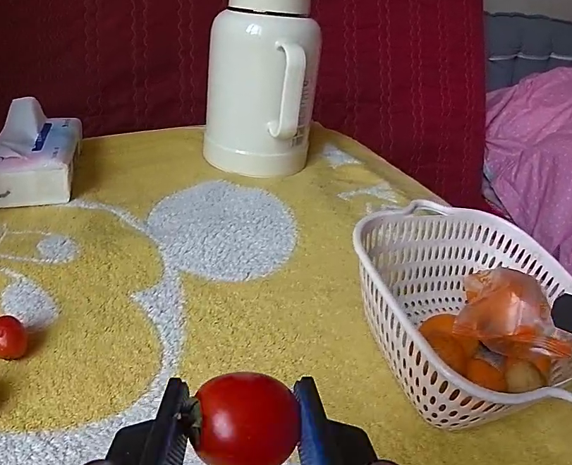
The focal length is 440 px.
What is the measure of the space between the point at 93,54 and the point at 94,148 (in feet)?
1.491

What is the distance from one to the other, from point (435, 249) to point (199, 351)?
0.193 m

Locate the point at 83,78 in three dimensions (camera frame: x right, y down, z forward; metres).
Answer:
(-0.420, -0.341, 0.817)

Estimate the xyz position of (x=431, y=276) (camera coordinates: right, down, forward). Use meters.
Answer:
(0.116, 0.033, 0.332)

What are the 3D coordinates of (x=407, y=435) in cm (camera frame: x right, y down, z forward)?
(7.5, 11.7, 23.0)

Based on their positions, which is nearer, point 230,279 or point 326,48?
point 230,279

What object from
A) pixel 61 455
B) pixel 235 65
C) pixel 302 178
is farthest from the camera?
pixel 302 178

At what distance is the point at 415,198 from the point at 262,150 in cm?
18.9

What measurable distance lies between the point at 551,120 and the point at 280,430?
1.536 m

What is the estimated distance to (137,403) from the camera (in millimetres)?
225

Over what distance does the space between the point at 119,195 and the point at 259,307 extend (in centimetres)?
20.8

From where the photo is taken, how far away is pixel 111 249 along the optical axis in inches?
13.01

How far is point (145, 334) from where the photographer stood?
0.887ft

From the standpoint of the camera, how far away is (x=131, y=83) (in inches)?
33.92

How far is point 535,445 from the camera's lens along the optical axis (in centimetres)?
22.7

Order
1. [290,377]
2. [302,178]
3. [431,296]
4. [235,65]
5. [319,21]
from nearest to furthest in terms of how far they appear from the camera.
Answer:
[290,377], [431,296], [235,65], [302,178], [319,21]

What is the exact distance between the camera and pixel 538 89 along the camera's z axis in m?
1.357

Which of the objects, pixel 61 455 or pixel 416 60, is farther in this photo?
pixel 416 60

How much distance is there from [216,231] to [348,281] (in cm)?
12.0

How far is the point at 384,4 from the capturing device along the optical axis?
3.321ft

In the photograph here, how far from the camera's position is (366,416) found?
9.45 inches

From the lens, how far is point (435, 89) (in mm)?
1130

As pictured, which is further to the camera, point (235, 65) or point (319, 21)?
point (319, 21)
